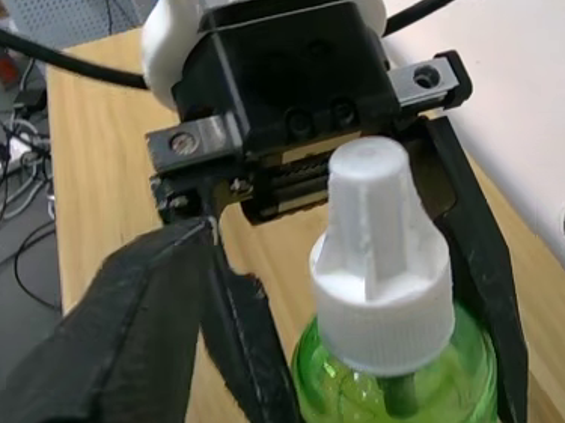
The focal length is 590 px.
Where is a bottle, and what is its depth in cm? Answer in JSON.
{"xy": [395, 365], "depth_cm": 10.3}
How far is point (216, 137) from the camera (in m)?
0.13
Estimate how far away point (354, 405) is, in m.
0.11
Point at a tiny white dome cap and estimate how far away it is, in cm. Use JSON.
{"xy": [378, 262], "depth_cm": 9.7}
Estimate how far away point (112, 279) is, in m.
0.08
